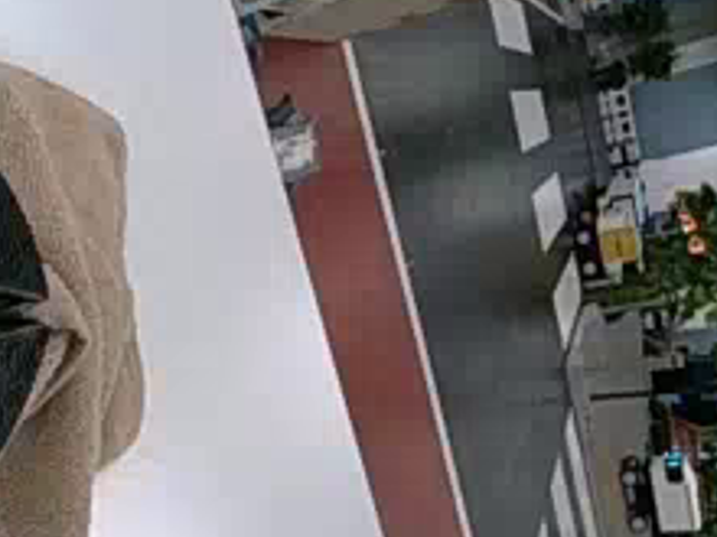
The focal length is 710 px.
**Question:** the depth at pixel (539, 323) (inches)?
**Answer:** 234.6 in, roughly.

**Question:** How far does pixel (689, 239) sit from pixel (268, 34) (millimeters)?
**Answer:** I'd say 7675 mm.

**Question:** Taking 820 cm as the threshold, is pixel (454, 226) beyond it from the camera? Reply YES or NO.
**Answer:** NO.

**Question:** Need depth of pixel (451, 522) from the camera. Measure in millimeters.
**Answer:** Roughly 3222 mm.

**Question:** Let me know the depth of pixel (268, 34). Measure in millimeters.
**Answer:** Approximately 2397 mm.

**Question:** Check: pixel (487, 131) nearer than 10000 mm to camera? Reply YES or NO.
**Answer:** YES.

